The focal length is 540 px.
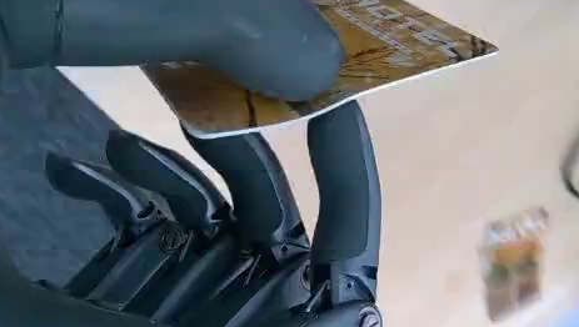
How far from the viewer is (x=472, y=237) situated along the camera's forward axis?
0.417m

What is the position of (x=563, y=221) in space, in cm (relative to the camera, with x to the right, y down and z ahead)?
(23.2, 4.9, 43.9)

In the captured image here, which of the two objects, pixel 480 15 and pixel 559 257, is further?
pixel 559 257

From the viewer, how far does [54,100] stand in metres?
1.007

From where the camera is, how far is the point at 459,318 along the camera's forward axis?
0.454 meters

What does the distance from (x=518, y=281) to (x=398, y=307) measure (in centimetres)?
11.5

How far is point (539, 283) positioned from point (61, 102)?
0.862 m

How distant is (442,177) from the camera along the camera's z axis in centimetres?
38.3

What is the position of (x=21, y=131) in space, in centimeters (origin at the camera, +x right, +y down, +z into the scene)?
(-47.8, -5.4, 101.5)

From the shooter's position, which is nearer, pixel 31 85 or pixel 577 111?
pixel 577 111

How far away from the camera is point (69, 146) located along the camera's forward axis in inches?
41.36

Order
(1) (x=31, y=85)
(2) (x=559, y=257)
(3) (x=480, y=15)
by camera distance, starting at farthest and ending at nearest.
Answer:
(1) (x=31, y=85)
(2) (x=559, y=257)
(3) (x=480, y=15)

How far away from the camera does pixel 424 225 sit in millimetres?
398

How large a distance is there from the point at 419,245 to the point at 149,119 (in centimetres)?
21.8

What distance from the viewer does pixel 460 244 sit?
416 mm

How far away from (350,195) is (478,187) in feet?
0.947

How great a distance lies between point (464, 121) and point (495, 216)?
94 mm

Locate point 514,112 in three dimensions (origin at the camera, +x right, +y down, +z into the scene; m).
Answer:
(0.159, -0.036, 0.376)

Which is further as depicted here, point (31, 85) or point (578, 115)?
point (31, 85)

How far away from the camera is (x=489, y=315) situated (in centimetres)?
46.2

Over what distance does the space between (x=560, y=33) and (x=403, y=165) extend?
0.137 meters

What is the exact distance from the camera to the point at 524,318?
479mm

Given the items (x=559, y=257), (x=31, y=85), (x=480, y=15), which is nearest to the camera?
(x=480, y=15)
